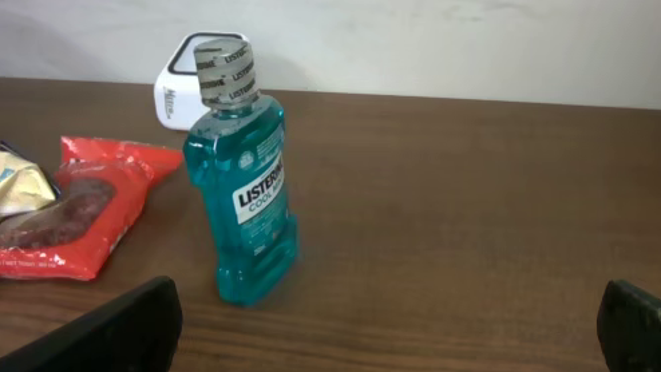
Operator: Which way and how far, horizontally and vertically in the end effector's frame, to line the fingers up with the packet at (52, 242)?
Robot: The gripper should go 0.240 metres to the left and 0.122 metres down.
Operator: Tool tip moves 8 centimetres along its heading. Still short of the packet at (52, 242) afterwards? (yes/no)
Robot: yes
